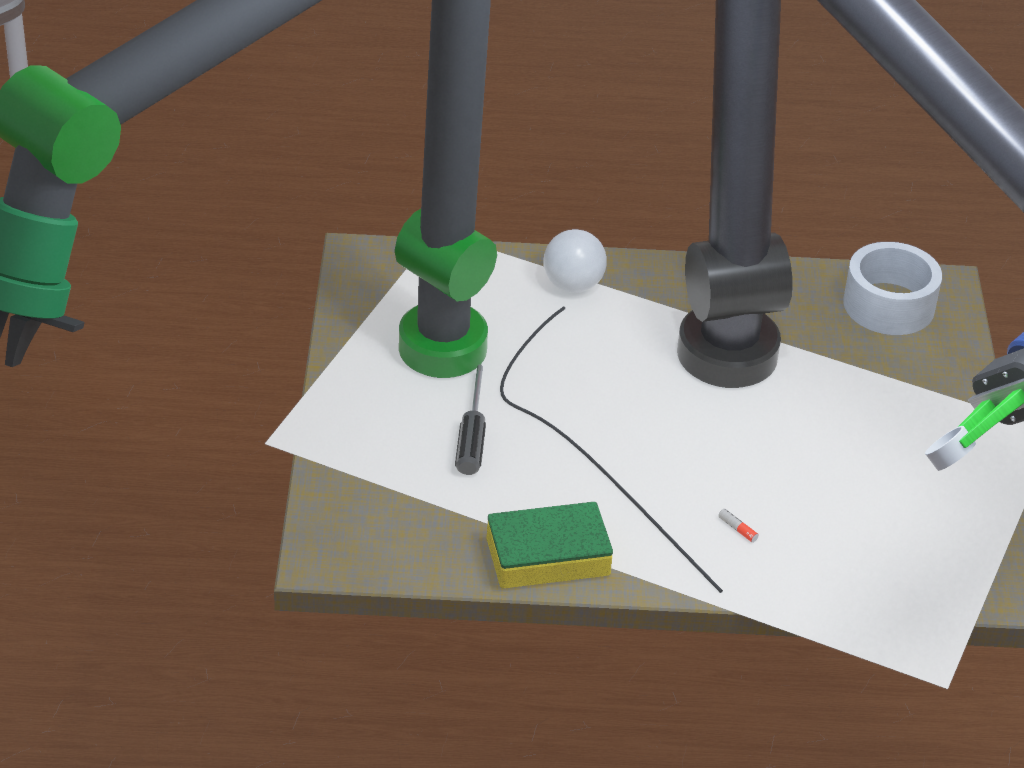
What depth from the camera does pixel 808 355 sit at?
2.380m

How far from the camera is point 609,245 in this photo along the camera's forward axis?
3716 mm

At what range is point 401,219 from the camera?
3743 mm

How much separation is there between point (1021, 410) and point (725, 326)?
1.619ft

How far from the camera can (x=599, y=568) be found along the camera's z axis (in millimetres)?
2120

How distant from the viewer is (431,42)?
2.108 m

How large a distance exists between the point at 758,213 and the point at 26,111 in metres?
0.764

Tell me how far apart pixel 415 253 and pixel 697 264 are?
11.06 inches

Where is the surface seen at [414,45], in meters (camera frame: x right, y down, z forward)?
(-0.175, -0.607, 4.126)

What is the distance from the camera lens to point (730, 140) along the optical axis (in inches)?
86.73

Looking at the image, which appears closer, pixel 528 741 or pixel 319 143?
pixel 528 741

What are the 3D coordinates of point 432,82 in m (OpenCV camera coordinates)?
(-0.074, -0.279, 2.130)

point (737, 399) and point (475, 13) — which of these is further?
point (737, 399)

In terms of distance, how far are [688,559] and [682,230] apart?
1662 millimetres

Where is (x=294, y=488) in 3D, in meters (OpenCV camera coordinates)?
(-0.208, 0.100, 2.200)

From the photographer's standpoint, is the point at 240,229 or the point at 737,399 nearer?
the point at 737,399

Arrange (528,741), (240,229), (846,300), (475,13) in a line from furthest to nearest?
(240,229) > (528,741) > (846,300) > (475,13)

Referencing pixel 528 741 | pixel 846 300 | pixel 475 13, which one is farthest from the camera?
pixel 528 741

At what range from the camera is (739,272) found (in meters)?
2.261

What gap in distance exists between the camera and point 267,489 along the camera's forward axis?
3.261 meters

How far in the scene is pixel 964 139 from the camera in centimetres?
197.6

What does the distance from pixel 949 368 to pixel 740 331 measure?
234 mm

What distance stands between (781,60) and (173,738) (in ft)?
6.053
